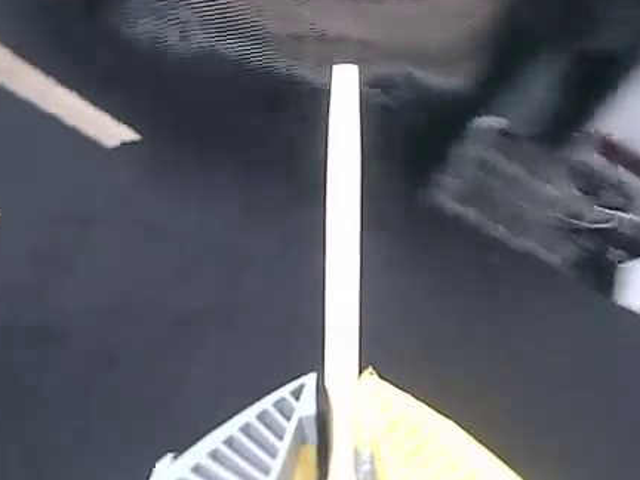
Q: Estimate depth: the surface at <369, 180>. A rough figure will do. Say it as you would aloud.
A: Fifty-five centimetres.
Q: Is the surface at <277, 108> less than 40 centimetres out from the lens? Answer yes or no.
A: No.
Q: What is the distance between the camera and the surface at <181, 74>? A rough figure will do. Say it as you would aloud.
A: Fifty-five centimetres.
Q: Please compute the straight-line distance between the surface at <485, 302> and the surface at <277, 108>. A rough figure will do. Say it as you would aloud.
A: Twenty-three centimetres.
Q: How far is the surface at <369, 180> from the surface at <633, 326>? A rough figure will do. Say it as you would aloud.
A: Twenty-five centimetres.
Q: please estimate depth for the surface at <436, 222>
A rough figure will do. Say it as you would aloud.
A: Fifty-five centimetres.
